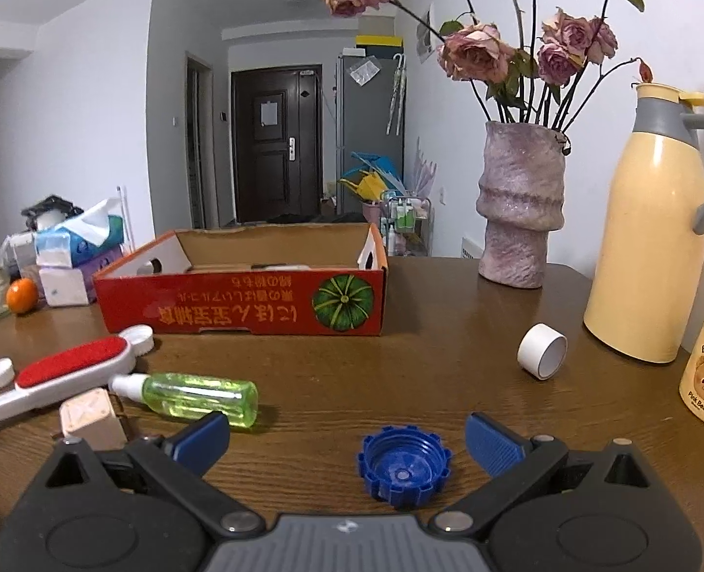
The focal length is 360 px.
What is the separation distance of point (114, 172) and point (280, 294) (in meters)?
2.824

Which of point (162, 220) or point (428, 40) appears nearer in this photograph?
point (428, 40)

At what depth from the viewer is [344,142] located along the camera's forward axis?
9.330 feet

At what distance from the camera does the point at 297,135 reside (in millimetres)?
4395

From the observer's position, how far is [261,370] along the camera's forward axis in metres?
0.304

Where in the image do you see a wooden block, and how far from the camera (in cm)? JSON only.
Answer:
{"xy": [91, 418], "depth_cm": 18.5}

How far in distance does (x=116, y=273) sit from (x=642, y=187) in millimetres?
603

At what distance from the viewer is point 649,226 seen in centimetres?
28.0

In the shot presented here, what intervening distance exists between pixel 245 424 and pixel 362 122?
2950mm

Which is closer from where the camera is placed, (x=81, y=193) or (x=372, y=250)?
(x=372, y=250)

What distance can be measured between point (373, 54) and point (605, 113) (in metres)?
2.647

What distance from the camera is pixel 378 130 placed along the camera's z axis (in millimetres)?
2824

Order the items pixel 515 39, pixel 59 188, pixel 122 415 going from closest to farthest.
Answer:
1. pixel 122 415
2. pixel 515 39
3. pixel 59 188

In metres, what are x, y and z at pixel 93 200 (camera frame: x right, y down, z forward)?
(-2.085, -0.765, 2.370)

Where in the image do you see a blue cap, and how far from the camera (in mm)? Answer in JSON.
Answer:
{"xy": [404, 466], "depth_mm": 189}

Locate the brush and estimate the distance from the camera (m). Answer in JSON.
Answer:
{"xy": [63, 367], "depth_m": 0.242}

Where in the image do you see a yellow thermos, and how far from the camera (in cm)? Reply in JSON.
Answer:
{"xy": [651, 231], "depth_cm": 27.8}

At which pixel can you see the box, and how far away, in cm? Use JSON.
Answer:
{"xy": [245, 309], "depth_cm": 35.1}

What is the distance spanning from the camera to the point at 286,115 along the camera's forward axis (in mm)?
4279

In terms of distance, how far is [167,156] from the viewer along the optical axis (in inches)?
106.66

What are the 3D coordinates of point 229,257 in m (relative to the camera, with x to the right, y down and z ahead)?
(-0.196, -0.048, 0.564)

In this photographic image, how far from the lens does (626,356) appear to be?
1.052 feet

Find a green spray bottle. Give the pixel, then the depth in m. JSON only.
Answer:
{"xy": [195, 397], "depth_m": 0.228}
